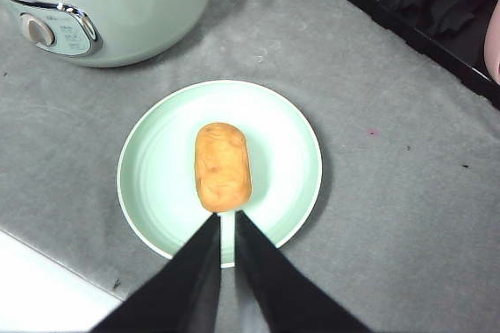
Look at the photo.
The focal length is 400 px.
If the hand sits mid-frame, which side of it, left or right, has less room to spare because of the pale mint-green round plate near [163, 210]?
Left.
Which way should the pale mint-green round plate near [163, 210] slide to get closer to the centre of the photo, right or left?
Right.
